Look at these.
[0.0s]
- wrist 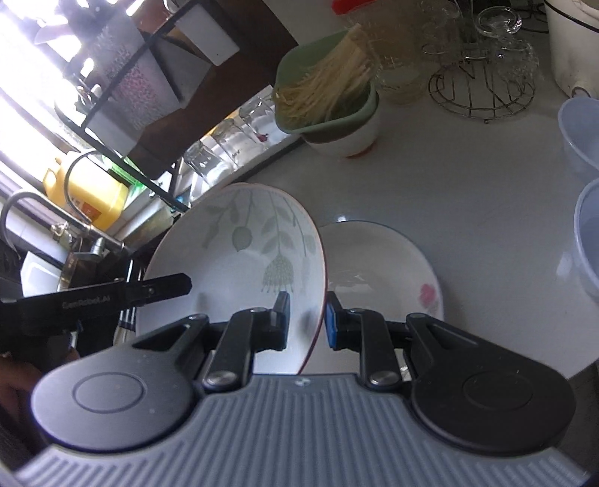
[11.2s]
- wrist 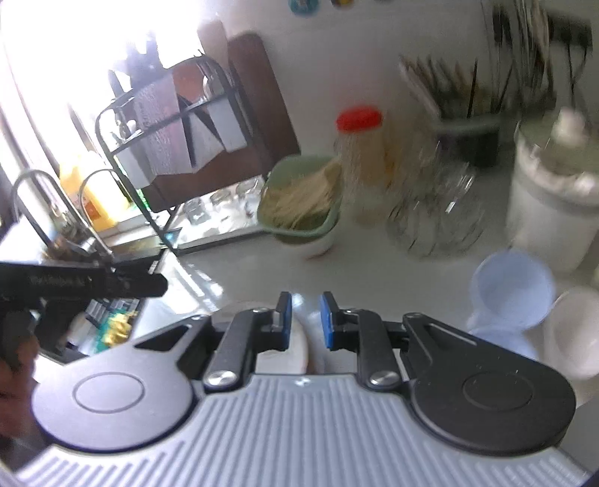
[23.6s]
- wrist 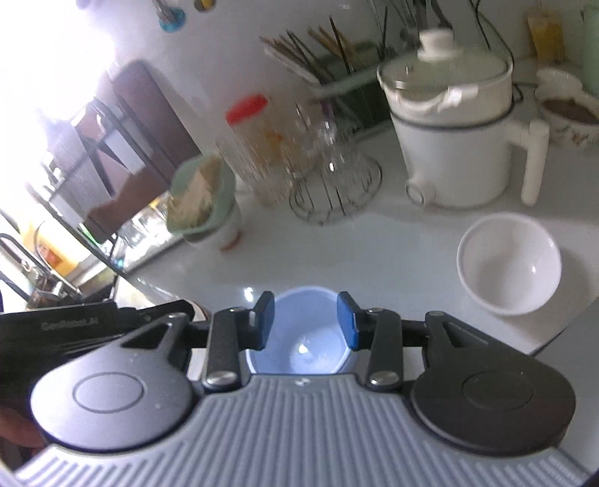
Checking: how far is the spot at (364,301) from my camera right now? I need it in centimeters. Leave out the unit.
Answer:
32.0
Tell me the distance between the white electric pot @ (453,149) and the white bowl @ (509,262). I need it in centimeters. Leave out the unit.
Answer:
14.7
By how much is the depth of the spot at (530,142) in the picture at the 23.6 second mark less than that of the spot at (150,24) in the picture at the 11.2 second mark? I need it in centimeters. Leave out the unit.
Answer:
7.9
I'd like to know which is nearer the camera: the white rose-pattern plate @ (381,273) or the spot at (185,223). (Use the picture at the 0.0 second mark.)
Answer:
spot at (185,223)
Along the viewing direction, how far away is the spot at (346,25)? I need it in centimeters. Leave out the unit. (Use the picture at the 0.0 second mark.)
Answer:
34.7
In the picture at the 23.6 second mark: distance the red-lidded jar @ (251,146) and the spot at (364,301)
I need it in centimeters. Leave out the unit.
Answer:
33.9
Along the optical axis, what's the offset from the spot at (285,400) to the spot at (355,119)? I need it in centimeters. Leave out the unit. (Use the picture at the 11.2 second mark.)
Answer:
44.0
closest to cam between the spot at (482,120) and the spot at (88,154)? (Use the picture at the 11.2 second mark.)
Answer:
spot at (482,120)
